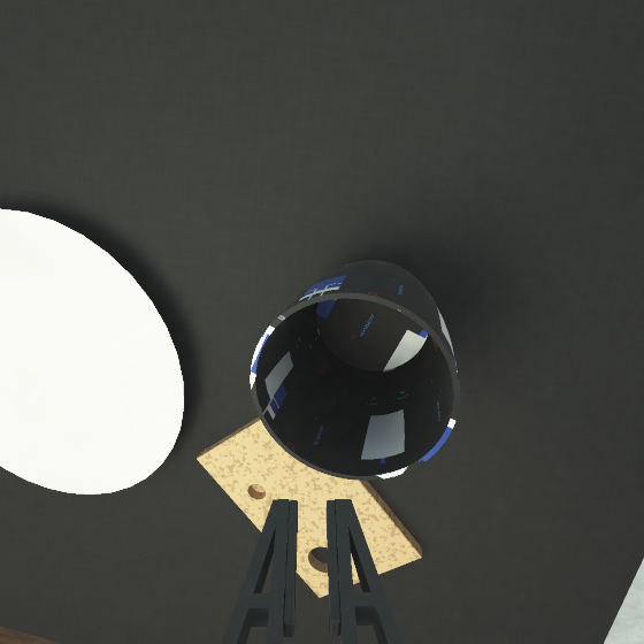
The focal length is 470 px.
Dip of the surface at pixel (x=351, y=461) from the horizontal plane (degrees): 89
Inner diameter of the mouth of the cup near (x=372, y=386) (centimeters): 7.9
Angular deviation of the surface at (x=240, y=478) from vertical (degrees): 90
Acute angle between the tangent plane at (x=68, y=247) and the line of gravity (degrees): 75
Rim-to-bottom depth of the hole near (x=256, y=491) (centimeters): 0.7
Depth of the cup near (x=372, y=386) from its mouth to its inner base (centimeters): 8.4
